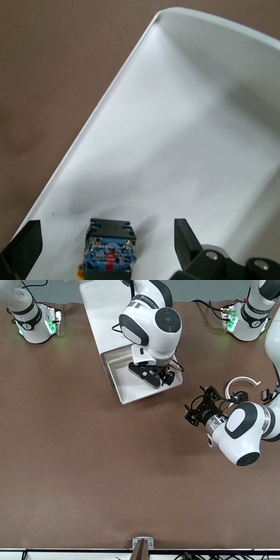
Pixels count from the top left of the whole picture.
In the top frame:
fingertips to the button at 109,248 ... 1.7 centimeters
